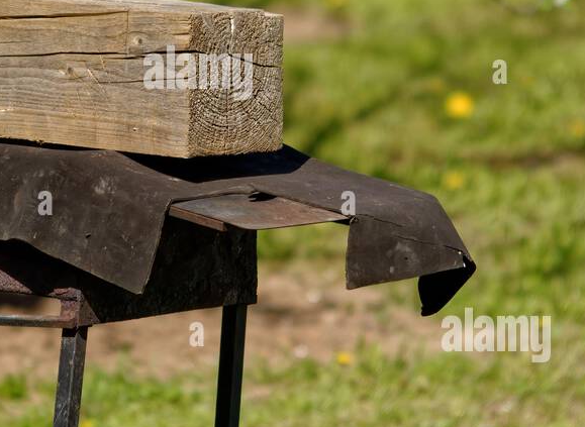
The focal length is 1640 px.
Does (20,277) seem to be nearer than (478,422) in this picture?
Yes

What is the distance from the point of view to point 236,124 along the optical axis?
293 centimetres

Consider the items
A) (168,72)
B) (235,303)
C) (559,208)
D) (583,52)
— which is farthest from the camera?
(583,52)

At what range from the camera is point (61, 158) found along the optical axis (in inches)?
112

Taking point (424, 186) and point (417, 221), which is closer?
point (417, 221)

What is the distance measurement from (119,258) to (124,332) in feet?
10.3

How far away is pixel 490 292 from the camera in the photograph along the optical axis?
5.99 metres

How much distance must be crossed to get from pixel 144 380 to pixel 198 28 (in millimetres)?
2816

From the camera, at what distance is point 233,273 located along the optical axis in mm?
3259

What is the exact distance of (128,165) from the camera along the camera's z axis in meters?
2.83

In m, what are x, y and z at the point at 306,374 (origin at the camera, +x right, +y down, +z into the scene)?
(0.05, 0.53, 5.50)

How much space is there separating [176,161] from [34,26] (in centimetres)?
36

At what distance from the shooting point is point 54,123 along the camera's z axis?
2.88 metres

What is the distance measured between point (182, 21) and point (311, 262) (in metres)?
3.74

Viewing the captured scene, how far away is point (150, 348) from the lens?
573cm

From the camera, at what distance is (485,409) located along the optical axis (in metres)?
5.24

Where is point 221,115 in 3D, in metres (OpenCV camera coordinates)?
(-0.12, -0.17, 2.88)

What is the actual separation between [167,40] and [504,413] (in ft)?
9.01

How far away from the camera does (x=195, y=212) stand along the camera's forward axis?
2.74 metres

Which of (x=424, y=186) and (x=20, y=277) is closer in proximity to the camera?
(x=20, y=277)

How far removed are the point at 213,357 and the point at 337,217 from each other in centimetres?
282

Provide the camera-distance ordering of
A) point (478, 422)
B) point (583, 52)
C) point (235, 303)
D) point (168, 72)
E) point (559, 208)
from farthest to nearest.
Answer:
point (583, 52)
point (559, 208)
point (478, 422)
point (235, 303)
point (168, 72)

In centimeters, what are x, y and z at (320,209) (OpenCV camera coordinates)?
(5, -1, 294)
